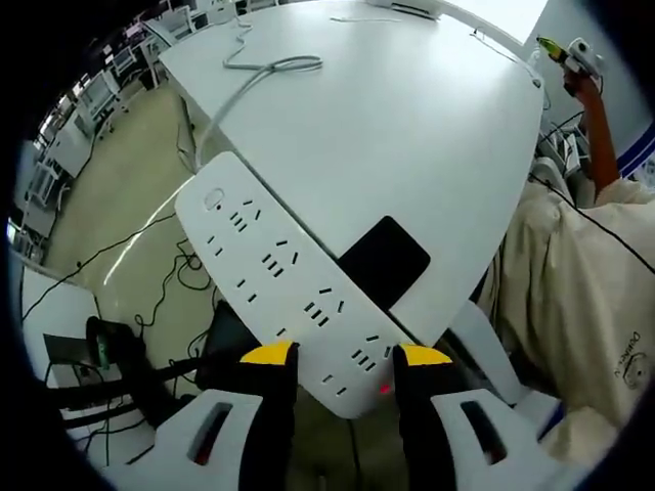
Prompt: Estimate how far from the lens the strip @ [292, 281] is. In meters, please.
Response: ~0.131 meters.

Prompt: how far between the strip @ [292, 281] and the white table @ [408, 112]
In meters, please.
Response: ~0.222 meters.

Prompt: Is pixel [278, 340] nearer to the point the photo was taken from than the white table @ [408, 112]? Write 1 for yes and 0 for no.
Response: 1

